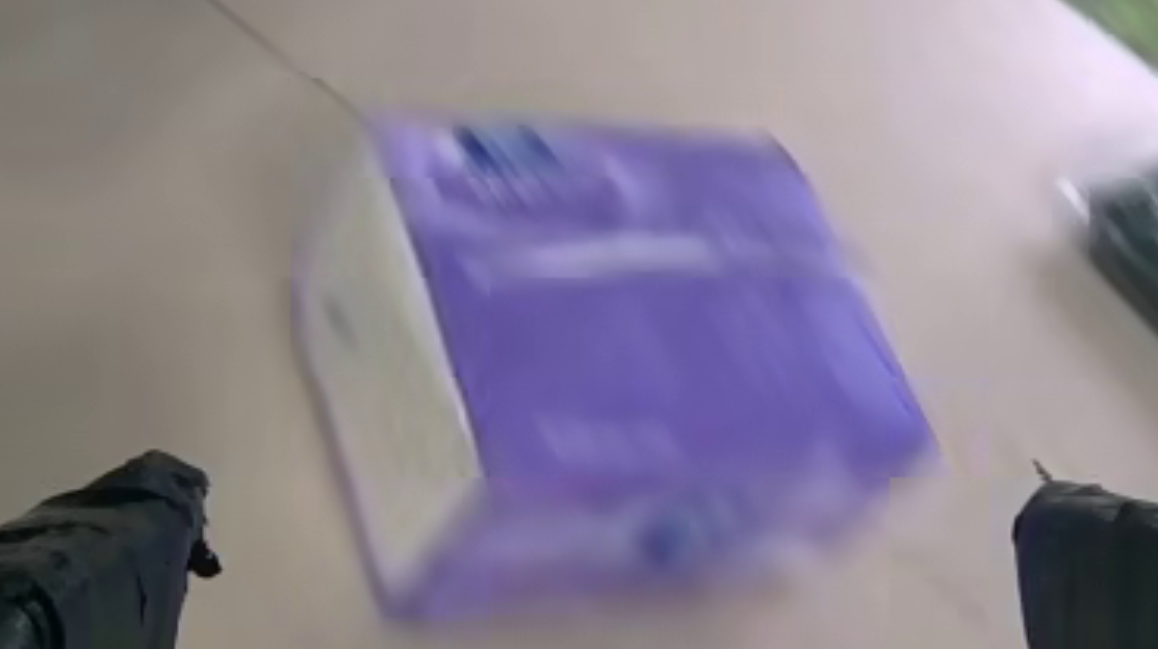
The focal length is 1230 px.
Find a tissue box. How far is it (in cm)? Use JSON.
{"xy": [603, 366], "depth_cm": 22.7}
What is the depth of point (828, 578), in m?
0.28
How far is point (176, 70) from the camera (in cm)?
30.6
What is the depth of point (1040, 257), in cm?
41.2
